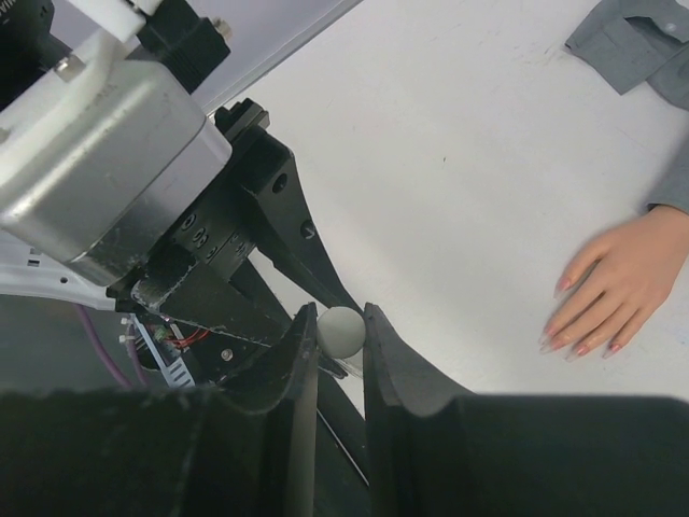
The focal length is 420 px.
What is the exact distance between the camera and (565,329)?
429 millimetres

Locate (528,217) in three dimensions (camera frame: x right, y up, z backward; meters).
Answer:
(0.210, 0.054, -0.481)

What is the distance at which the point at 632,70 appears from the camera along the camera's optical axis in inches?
19.66

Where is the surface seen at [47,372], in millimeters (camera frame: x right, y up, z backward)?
(-389, -141, -542)

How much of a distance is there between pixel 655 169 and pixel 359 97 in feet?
1.21

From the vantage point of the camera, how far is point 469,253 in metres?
0.48

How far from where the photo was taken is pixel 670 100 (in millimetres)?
483

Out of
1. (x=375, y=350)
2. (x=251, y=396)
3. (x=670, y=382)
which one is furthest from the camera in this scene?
(x=670, y=382)

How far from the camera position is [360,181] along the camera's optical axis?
0.54 m

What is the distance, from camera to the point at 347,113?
576mm

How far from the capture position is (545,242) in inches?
18.46

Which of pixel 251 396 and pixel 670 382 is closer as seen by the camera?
pixel 251 396

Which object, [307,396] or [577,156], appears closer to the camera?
[307,396]

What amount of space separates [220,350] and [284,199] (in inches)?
15.30

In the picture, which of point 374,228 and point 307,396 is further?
point 374,228

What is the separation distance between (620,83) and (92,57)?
60.1 cm

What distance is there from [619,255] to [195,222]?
42.6cm

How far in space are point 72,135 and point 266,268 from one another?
18.12 inches

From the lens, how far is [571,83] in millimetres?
521

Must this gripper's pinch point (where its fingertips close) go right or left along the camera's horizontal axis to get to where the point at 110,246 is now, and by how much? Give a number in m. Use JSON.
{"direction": "left", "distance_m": 0.046}

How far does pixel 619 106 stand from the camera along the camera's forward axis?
498 mm

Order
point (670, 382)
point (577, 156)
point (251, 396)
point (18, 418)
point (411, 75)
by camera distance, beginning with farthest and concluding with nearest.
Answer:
point (411, 75)
point (577, 156)
point (670, 382)
point (251, 396)
point (18, 418)

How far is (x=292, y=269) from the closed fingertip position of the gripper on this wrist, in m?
0.05

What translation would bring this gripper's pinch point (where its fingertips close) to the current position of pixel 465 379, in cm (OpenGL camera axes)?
(12.8, -10.5, -29.3)

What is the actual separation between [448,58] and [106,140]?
0.59 meters

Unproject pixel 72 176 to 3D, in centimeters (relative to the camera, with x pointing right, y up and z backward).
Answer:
(-4.7, 1.5, -7.2)

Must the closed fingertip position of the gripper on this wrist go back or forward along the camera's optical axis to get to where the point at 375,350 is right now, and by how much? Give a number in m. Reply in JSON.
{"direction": "back", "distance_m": 0.050}
